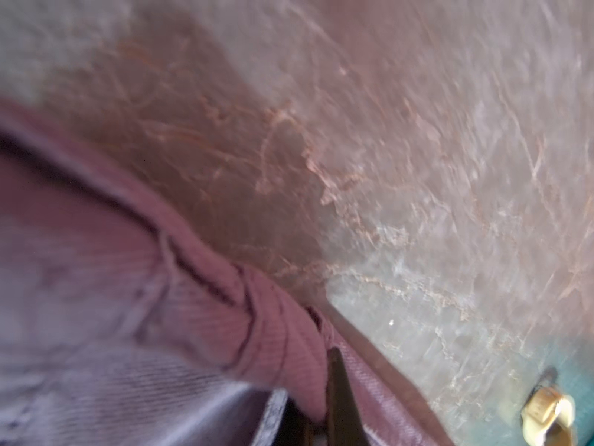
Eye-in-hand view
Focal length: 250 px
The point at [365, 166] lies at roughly ten centimetres from the camera.
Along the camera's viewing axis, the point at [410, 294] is thirteen centimetres out.
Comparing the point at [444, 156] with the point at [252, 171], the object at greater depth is the point at [444, 156].
